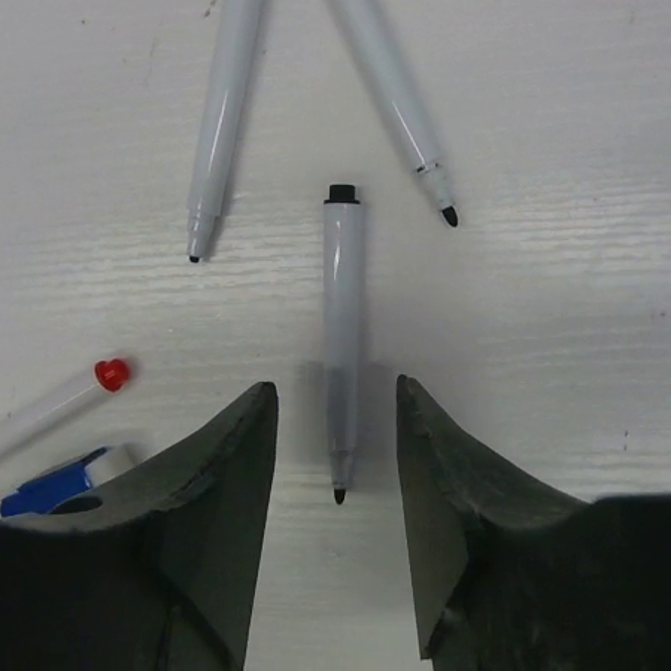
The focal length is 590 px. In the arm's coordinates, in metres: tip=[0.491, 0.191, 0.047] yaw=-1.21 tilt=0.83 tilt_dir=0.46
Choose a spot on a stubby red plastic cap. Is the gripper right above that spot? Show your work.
Stubby red plastic cap: pixel (112, 373)
Going straight down, the gripper lands at: (342, 384)
Offset right in the picture ≈ -0.065 m
Offset up in the picture ≈ 0.003 m
Picture right, in the arm's axes = (cos(yaw), sin(yaw)) = (cos(-1.21), sin(-1.21)) = (0.353, -0.936)
Picture up, in the arm's axes = (-sin(yaw), cos(yaw)) = (0.936, 0.353)
Move = offset right * picture right + offset up * picture up = -0.065 * (0.353, -0.936) + 0.003 * (0.936, 0.353) = (-0.020, 0.062) m
Target = tip + move = (0.491, 0.191) + (-0.020, 0.062) = (0.471, 0.253) m
Distance to move = sqrt((-0.020)^2 + 0.062^2) = 0.065 m
Lined up (within 0.02 m)? 0.065 >= 0.02, so no
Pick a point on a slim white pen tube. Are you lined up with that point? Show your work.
Slim white pen tube: pixel (342, 209)
Going straight down, the gripper lands at: (342, 384)
Offset right in the picture ≈ 0.001 m
Offset up in the picture ≈ 0.048 m
Picture right, in the arm's axes = (cos(yaw), sin(yaw)) = (cos(-1.21), sin(-1.21)) = (0.353, -0.936)
Picture up, in the arm's axes = (-sin(yaw), cos(yaw)) = (0.936, 0.353)
Move = offset right * picture right + offset up * picture up = 0.001 * (0.353, -0.936) + 0.048 * (0.936, 0.353) = (0.045, 0.016) m
Target = tip + move = (0.491, 0.191) + (0.045, 0.016) = (0.536, 0.207) m
Distance to move = sqrt(0.045^2 + 0.016^2) = 0.048 m
Lined up (within 0.02 m)? 0.048 >= 0.02, so no
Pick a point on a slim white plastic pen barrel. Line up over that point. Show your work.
Slim white plastic pen barrel: pixel (345, 3)
Going straight down, the gripper lands at: (342, 384)
Offset right in the picture ≈ 0.003 m
Offset up in the picture ≈ 0.101 m
Picture right, in the arm's axes = (cos(yaw), sin(yaw)) = (cos(-1.21), sin(-1.21)) = (0.353, -0.936)
Picture up, in the arm's axes = (-sin(yaw), cos(yaw)) = (0.936, 0.353)
Move = offset right * picture right + offset up * picture up = 0.003 * (0.353, -0.936) + 0.101 * (0.936, 0.353) = (0.096, 0.033) m
Target = tip + move = (0.491, 0.191) + (0.096, 0.033) = (0.587, 0.224) m
Distance to move = sqrt(0.096^2 + 0.033^2) = 0.102 m
Lined up before moving (within 0.02 m)? 0.102 >= 0.02, so no
